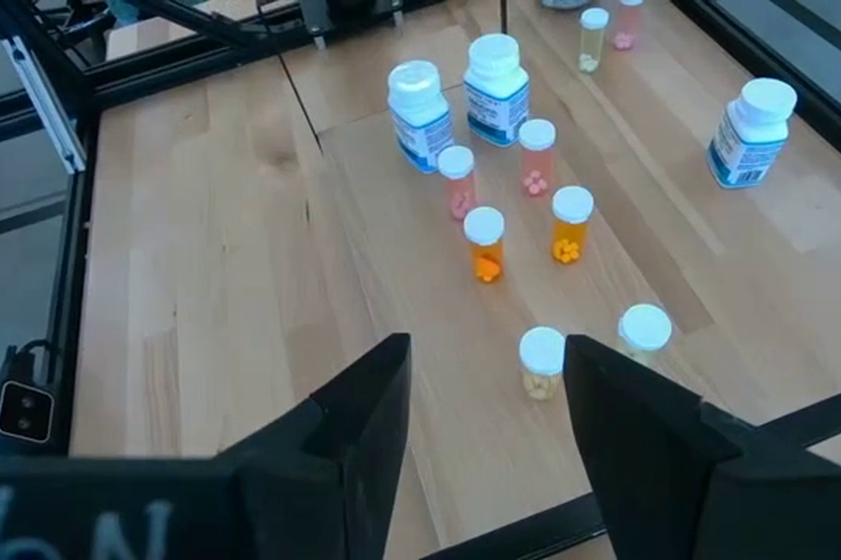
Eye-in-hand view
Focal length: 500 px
Suppose the robot picks up the white cap located at x=645, y=324, then the small orange bottle located at x=485, y=220. Which way does its hand move between the picks, right or left? Answer in JSON.
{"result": "left"}
If you cropped rows off the bottom of the photo one at a time, which of the white cap located at x=645, y=324 or the small orange bottle located at x=485, y=220 would disappear first? Answer in JSON.
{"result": "the white cap"}
A point further along the ray from the white cap located at x=645, y=324 past the small orange bottle located at x=485, y=220 lies on which side of the small orange bottle located at x=485, y=220, left or right? Answer in JSON.
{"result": "left"}
Printing this photo line by line beginning at the top, would the small orange bottle located at x=485, y=220 start printing earlier than the white cap located at x=645, y=324? Answer in JSON.
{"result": "yes"}
